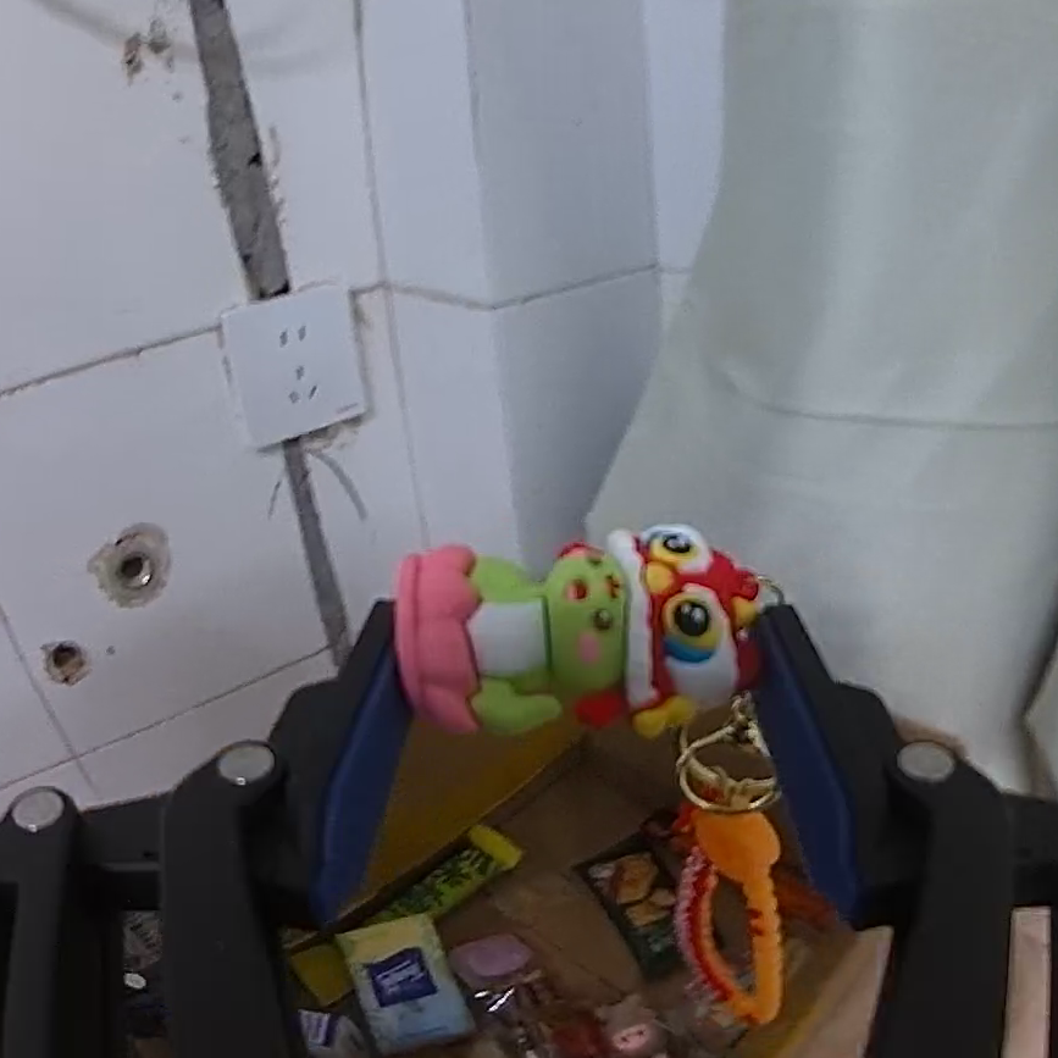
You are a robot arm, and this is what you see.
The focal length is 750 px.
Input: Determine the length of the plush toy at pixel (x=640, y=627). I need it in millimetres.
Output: about 55 millimetres
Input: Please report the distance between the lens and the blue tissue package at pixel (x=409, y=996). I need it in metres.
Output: about 0.288 metres
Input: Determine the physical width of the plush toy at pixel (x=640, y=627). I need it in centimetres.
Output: about 2.8 centimetres
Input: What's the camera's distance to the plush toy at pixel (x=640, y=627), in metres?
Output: about 0.104 metres
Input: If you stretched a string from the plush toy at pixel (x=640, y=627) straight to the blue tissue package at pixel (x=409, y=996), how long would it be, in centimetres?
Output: about 33.2 centimetres
